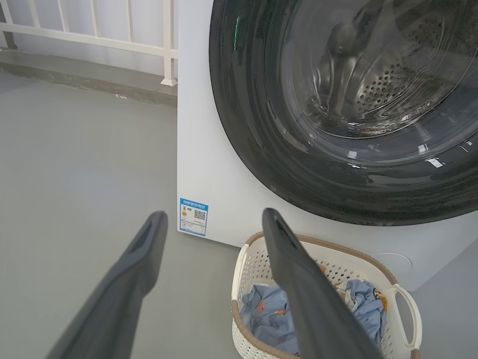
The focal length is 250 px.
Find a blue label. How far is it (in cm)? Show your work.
Location: (193, 217)
Opposite edges: (179, 216), (207, 218)
Size in pixels = √((207 - 179)² + (218 - 216)²) = 28 px
True size ≈ 6.3 cm
Distance from the camera = focal length × true size / size in pixels = 250 × 6.3 / 28 = 56.2 cm
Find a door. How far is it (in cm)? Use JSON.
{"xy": [252, 149], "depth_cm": 37.8}
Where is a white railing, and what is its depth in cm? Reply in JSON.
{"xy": [104, 41], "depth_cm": 112.6}
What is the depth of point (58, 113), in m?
1.029
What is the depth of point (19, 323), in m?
0.418
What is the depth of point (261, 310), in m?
0.434
